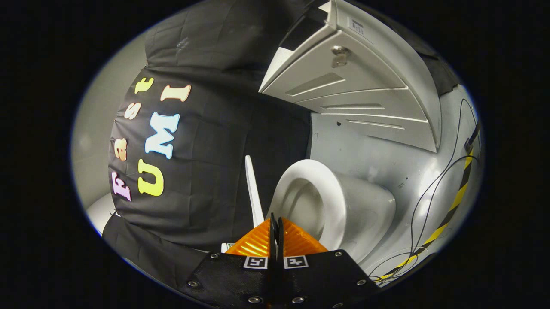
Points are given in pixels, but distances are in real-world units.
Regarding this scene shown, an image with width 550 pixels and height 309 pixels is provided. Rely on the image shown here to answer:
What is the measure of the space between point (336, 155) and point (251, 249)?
0.89 metres

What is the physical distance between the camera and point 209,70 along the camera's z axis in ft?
2.49

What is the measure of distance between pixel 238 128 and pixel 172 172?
2.079 ft

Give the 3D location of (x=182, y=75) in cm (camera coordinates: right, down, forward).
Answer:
(-78.7, -78.6, 71.8)

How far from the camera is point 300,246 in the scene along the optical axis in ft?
0.29

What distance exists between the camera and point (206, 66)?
67.5 centimetres

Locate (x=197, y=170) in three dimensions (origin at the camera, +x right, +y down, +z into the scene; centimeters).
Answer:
(-59.0, 8.6, 88.5)

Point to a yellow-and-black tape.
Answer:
[455, 201]

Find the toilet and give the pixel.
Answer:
(361, 210)

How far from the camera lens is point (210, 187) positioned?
3.022ft

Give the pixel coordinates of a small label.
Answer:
(356, 26)

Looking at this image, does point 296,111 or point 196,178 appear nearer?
point 196,178

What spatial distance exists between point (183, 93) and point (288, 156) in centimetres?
105.6

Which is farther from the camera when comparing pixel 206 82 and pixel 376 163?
pixel 206 82

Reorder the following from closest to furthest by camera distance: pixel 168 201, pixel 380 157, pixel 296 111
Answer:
1. pixel 380 157
2. pixel 168 201
3. pixel 296 111

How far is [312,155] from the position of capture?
3.761 feet

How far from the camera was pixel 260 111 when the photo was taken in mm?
1031

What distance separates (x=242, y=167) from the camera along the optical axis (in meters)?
1.01

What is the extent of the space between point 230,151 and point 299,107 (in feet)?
2.38

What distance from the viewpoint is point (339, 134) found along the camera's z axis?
0.87 meters

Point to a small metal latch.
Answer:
[339,56]

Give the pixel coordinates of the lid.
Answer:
[253,193]

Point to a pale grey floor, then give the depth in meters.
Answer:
(386,159), 0.518 meters
